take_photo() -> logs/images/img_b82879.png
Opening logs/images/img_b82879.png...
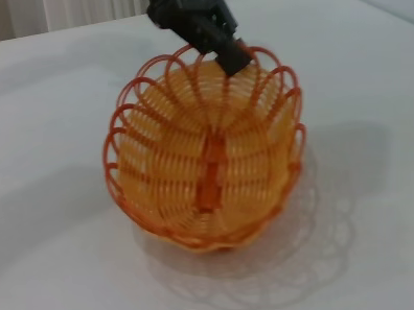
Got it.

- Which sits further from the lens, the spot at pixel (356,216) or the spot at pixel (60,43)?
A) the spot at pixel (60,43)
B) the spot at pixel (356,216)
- A
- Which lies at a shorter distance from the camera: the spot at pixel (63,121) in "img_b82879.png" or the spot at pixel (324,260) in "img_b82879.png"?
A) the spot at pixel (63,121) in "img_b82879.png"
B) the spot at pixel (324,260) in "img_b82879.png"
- B
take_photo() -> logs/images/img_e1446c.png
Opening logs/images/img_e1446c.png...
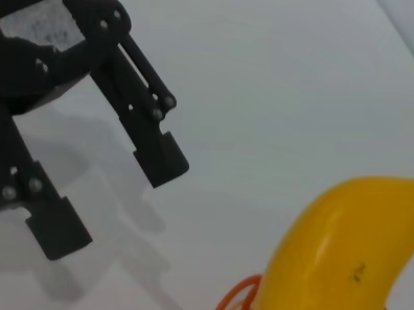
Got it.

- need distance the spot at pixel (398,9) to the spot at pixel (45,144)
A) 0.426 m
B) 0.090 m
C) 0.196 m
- A
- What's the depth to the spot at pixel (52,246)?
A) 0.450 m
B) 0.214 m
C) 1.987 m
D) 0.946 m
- B
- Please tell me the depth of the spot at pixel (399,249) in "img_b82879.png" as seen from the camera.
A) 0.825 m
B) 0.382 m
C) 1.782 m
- B
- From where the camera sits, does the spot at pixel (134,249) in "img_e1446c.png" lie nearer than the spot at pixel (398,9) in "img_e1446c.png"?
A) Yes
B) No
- A
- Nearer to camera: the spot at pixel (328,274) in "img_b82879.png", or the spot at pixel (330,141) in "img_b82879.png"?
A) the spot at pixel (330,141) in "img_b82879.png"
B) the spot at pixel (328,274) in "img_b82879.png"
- B
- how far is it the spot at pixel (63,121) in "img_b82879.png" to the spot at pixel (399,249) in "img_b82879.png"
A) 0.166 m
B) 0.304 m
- B
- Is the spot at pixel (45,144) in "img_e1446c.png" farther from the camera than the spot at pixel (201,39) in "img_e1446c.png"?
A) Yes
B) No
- B
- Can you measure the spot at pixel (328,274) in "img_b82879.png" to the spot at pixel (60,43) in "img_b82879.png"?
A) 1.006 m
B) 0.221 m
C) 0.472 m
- C
